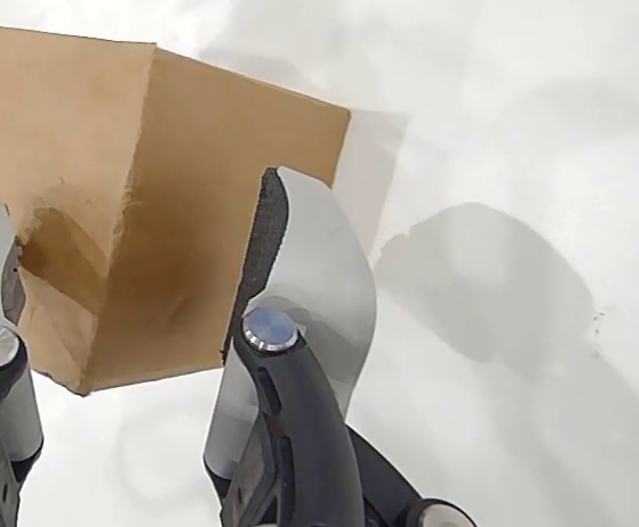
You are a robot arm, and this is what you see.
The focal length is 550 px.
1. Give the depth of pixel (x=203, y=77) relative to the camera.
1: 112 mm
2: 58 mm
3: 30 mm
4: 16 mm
1: 112 mm
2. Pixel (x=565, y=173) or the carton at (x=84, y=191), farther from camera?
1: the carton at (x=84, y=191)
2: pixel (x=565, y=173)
2: pixel (x=565, y=173)
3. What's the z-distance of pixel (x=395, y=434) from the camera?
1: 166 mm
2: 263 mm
1: 166 mm
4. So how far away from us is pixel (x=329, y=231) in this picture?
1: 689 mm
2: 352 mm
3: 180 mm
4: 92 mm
4: 92 mm
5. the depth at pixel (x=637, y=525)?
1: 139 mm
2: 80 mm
1: 139 mm
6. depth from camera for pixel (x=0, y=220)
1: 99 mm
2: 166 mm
1: 99 mm
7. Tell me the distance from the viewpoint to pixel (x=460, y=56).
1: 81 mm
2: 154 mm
2: 154 mm
